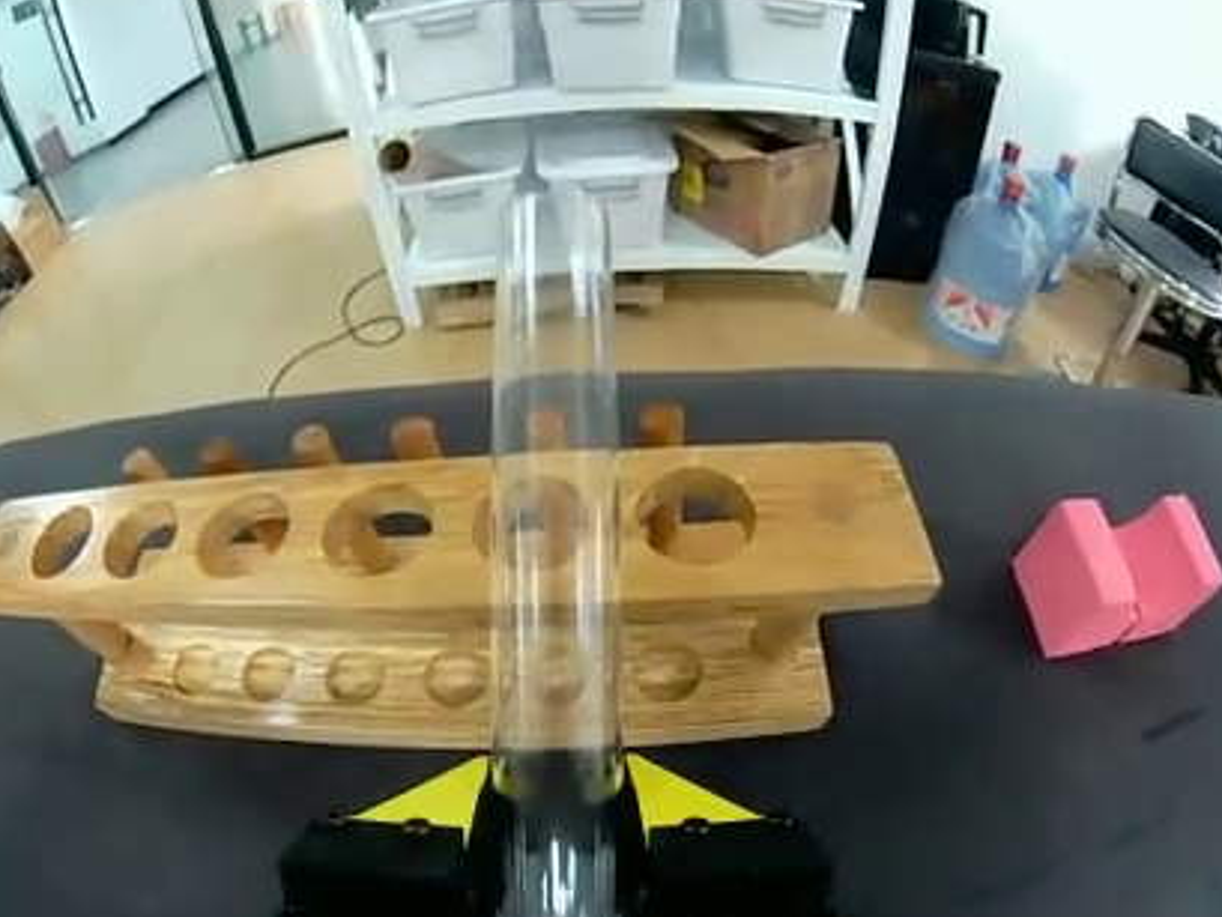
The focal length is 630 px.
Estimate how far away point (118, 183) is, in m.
2.705
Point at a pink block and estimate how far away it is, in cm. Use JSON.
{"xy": [1071, 569], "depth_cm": 16.0}
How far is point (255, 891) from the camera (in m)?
0.148
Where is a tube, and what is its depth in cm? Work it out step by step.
Position in the image: (551, 509)
Opposite edges: (493, 702), (615, 700)
Span in the image = sqrt((615 - 493)^2 + (702 - 700)^2) = 122 px
True span: about 1.9 cm
Depth = focal length * true span / span in the image = 630 * 1.9 / 122 = 9.8 cm
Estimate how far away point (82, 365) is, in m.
1.684
